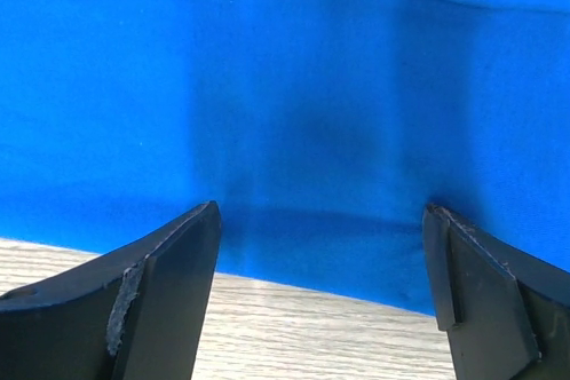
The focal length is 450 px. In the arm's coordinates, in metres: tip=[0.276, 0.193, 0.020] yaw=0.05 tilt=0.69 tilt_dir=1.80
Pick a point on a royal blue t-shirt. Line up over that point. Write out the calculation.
Royal blue t-shirt: at (480, 55)
Spot straight below the gripper: (324, 215)
Error right in the image ≈ 0.049 m
Error up in the image ≈ 0.055 m
Image right, in the arm's axes = (cos(yaw), sin(yaw)) = (cos(0.05), sin(0.05)) = (0.999, 0.050)
Image up, in the arm's axes = (-sin(yaw), cos(yaw)) = (-0.050, 0.999)
Move = error right * image right + error up * image up = 0.049 * (0.999, 0.050) + 0.055 * (-0.050, 0.999) = (0.046, 0.057) m
Target = tip + move = (0.276, 0.193) + (0.046, 0.057) = (0.322, 0.250) m
Distance to move = sqrt(0.046^2 + 0.057^2) = 0.073 m
Lined up before the move (within 0.02 m)? 0.073 >= 0.02, so no
